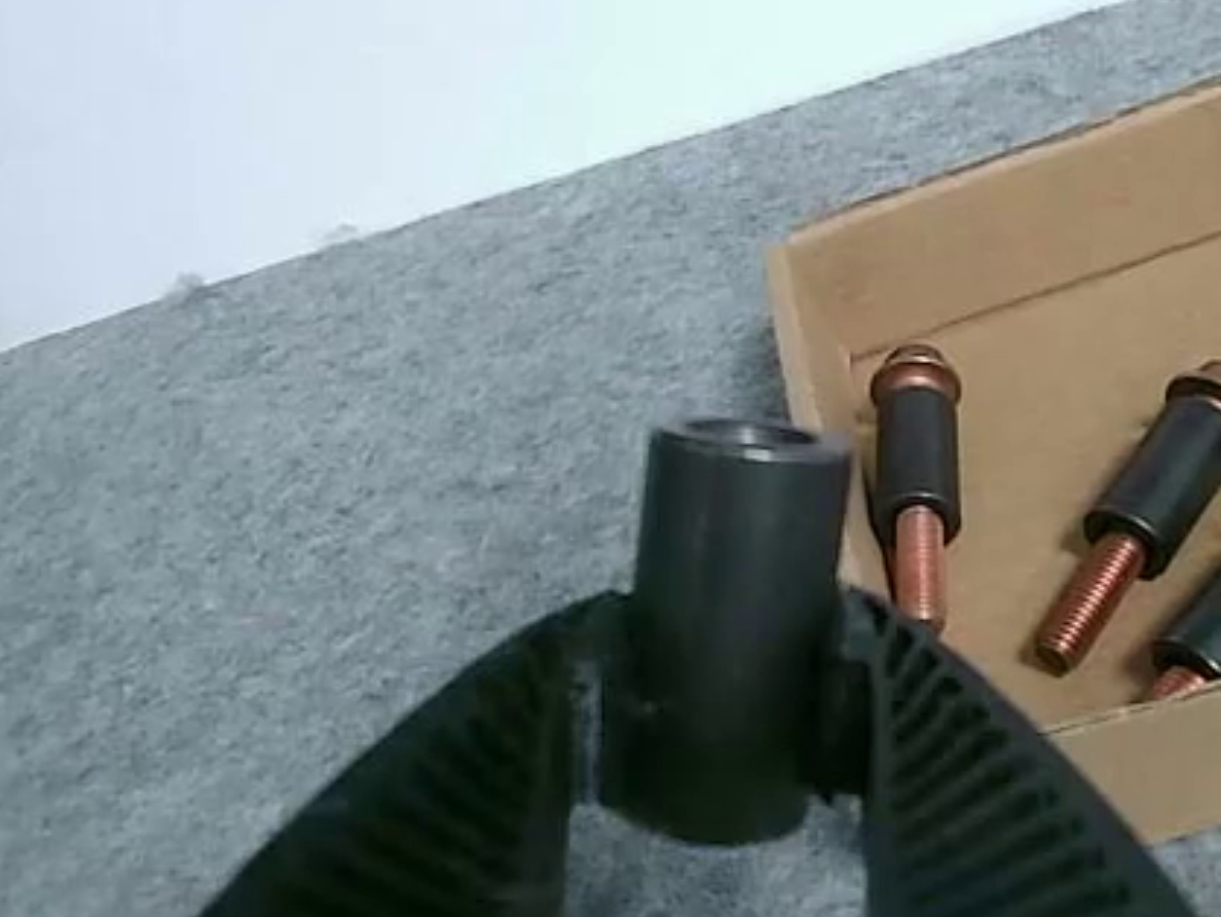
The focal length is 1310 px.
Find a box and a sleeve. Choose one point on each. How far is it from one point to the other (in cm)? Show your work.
Box: at (1050, 273), depth ≈ 32.0 cm
Sleeve: at (740, 518), depth ≈ 12.0 cm
Gap in the image plane ≈ 7.8 cm
Depth gap = 32.0 − 12.0 = 20.0 cm
Total distance = √(gap in the image plane² + depth gap²) = √(7.8² + 20.0²) = 21.5 cm
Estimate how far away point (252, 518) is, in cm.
36.0
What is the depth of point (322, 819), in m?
0.088
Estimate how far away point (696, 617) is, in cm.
12.1
